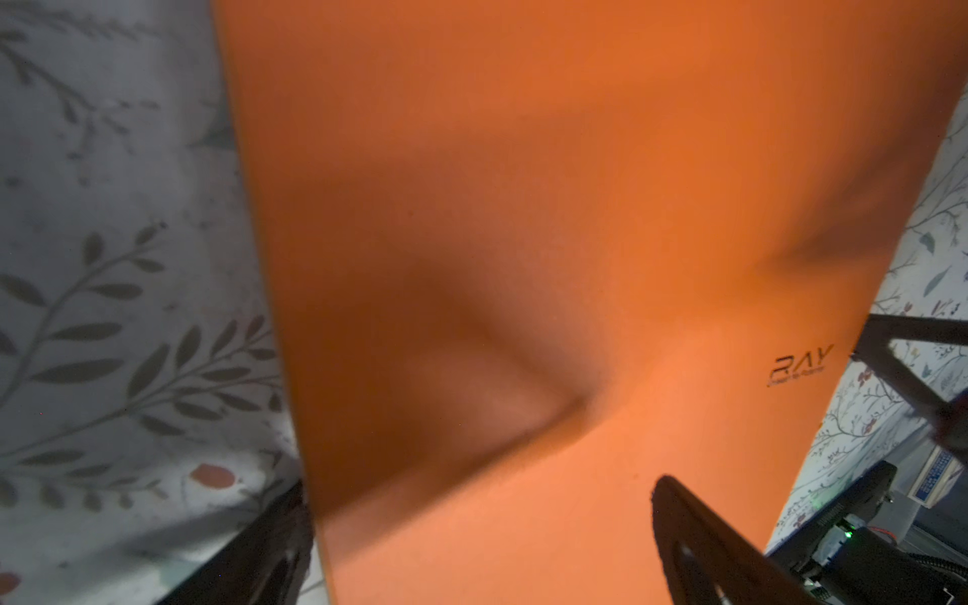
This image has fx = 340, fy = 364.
* **forward end effector travel left to the orange cover at (583, 206) (inches):** 0.9
* **TCP correction for the orange cover at (583, 206) (inches; positive means right and up):** +1.0, +2.8
